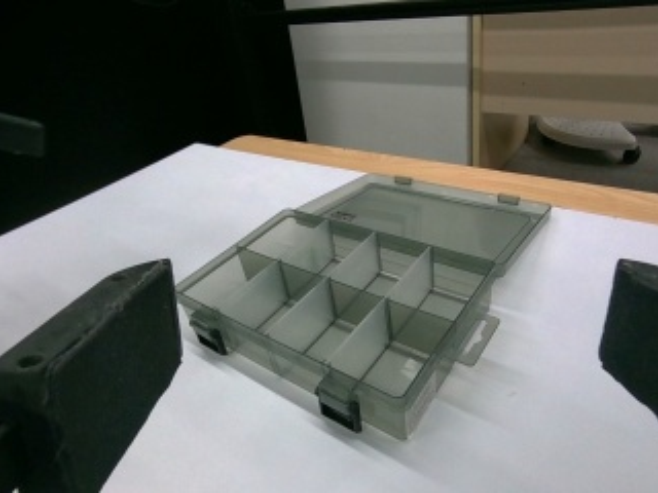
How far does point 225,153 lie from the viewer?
2.223 feet

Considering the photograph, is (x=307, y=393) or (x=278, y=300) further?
(x=278, y=300)

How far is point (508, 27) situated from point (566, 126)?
0.71 m

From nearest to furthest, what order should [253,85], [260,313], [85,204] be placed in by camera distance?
[260,313]
[85,204]
[253,85]

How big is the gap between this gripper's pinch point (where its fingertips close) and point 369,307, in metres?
0.20

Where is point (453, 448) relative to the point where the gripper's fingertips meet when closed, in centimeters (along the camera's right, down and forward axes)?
(5.3, 10.3, 12.6)

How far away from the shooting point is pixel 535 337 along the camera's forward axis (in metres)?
0.29

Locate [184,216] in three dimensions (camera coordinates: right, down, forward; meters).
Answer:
(-0.166, -0.034, 0.522)

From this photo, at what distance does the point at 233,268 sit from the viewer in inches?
14.59

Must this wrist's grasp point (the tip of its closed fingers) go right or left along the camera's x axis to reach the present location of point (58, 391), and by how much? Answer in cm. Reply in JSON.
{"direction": "left", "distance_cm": 5.0}

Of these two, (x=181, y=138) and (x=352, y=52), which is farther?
(x=352, y=52)

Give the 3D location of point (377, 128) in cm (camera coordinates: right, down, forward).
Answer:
(19.2, -46.6, 175.2)

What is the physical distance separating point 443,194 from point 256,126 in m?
1.20

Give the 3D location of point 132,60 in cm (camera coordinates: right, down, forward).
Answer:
(-51.5, -49.0, 119.2)

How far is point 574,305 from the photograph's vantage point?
309 millimetres

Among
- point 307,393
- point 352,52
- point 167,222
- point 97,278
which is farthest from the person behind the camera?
point 352,52

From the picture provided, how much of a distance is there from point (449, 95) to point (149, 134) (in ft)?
3.17

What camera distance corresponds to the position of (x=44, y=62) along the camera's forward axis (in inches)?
40.80

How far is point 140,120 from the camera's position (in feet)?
4.09

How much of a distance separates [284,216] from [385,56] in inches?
53.31

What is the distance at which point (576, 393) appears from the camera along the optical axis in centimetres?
25.2

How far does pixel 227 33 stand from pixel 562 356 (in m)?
1.41

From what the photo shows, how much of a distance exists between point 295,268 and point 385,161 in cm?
32.6

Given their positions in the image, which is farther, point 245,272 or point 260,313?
point 245,272

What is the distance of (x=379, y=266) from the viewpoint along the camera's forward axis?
1.200 ft

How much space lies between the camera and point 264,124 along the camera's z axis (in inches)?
62.38

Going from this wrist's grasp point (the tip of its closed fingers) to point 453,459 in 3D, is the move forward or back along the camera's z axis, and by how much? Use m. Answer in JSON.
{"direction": "forward", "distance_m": 0.121}
